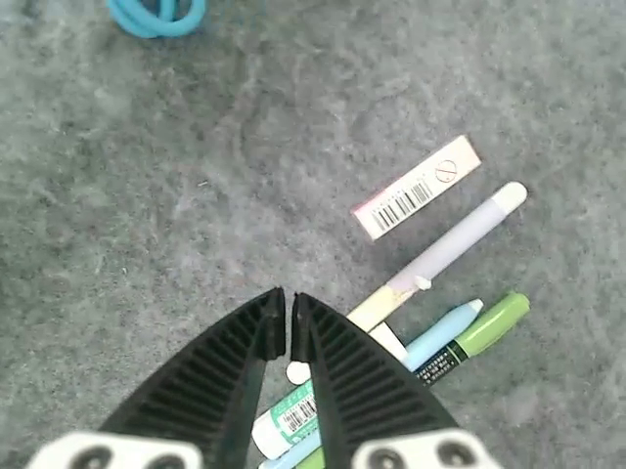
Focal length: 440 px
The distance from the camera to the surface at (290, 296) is 8 inches.
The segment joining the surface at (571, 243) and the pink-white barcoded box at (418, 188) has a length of 4 inches.
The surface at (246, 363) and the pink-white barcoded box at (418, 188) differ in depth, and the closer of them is the surface at (246, 363).
